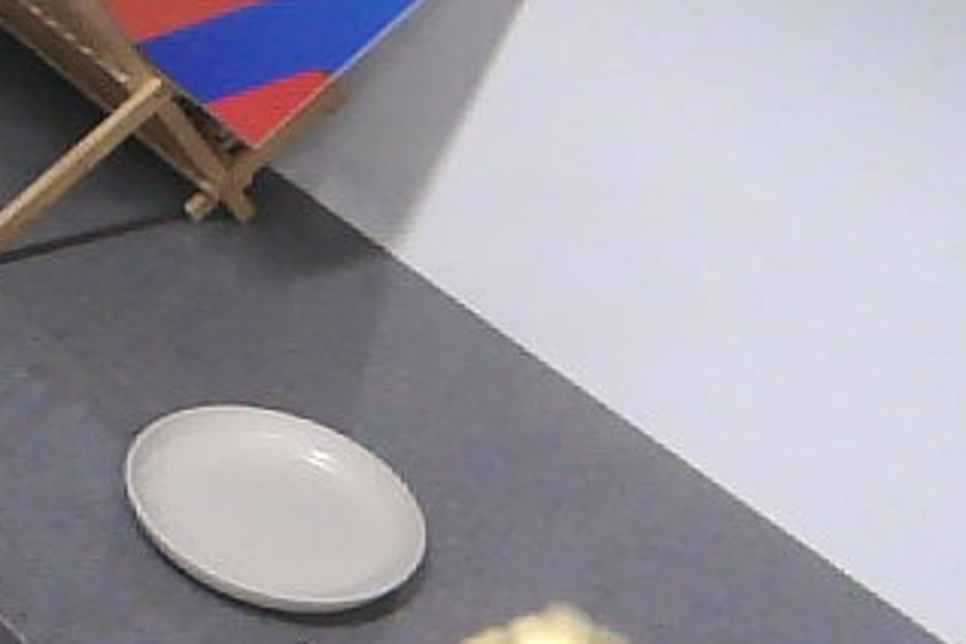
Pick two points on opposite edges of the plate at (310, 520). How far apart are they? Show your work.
True size ≈ 19.6 cm
Edge pixels: (126, 459), (420, 557)
Size in the image = sqrt((420 - 126)^2 + (557 - 459)^2) = 310 px
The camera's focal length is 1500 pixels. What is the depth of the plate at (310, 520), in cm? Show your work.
Depth = focal length * true size / size in the image = 1500 * 19.6 / 310 = 94.8 cm
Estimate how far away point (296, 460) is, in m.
1.023
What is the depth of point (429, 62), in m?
1.264
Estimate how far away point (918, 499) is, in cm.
109.9
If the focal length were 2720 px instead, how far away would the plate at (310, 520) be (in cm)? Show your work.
Depth = focal length * true size / size in the image = 2720 * 19.6 / 310 = 172.0 cm
